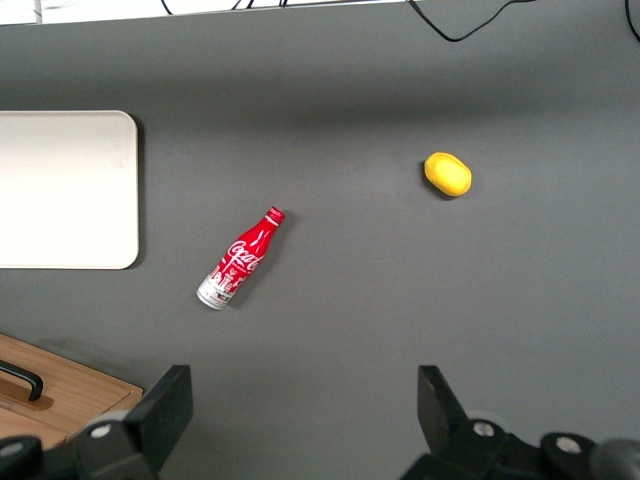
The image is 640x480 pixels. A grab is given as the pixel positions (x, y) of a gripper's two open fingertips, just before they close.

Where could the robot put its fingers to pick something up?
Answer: [[228, 243], [261, 270]]

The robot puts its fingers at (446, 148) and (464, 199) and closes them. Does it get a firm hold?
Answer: Yes

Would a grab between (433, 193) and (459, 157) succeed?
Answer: Yes

